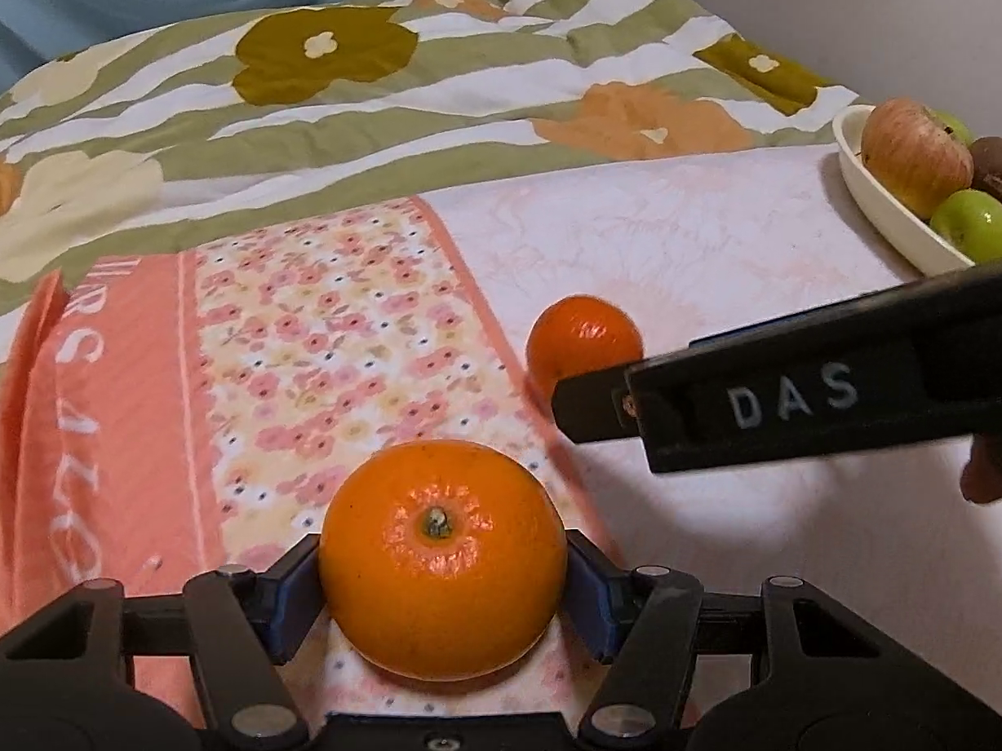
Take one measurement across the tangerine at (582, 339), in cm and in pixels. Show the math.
Physical size ≈ 3.6 cm
Endpoints: (528, 371), (627, 314)
Apparent size = sqrt((627 - 528)^2 + (371 - 314)^2) = 114 px
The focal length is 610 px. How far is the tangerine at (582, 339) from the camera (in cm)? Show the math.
Distance from the camera = focal length * physical size / apparent size = 610 * 3.6 / 114 = 19.3 cm
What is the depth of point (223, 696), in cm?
6.6
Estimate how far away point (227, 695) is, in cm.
6.6
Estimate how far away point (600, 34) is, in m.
0.745
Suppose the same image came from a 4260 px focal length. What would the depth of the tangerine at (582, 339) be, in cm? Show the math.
Distance from the camera = focal length * physical size / apparent size = 4260 * 3.6 / 114 = 134.5 cm
